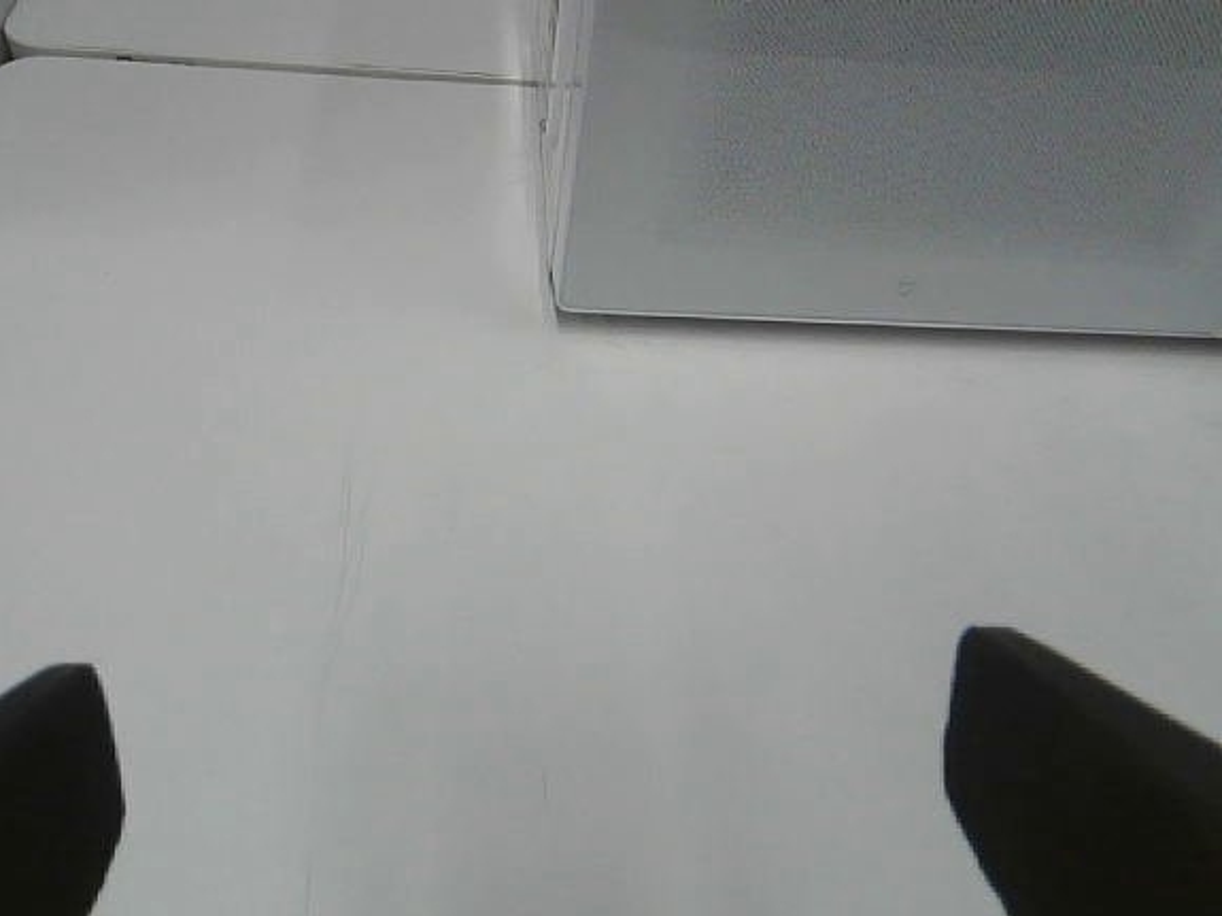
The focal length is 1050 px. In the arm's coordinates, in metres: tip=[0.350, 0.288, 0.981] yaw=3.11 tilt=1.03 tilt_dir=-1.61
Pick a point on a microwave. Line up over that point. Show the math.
Microwave: pixel (982, 164)
Going straight down, the gripper lands: below the image
Error right in the image ≈ 0.212 m
Error up in the image ≈ 0.359 m
Image right, in the arm's axes = (cos(yaw), sin(yaw)) = (cos(3.11), sin(3.11)) = (-1.000, 0.032)
Image up, in the arm's axes = (-sin(yaw), cos(yaw)) = (-0.032, -1.000)
Move = error right × image right + error up × image up = 0.212 × (-1.000, 0.032) + 0.359 × (-0.032, -1.000) = (-0.223, -0.352) m
Target = tip + move = (0.350, 0.288) + (-0.223, -0.352) = (0.127, -0.064) m
Length of the move = √((-0.223)² + (-0.352)²) = 0.417 m
Lined up already (within 0.02 m)? 0.417 ≥ 0.02, so no
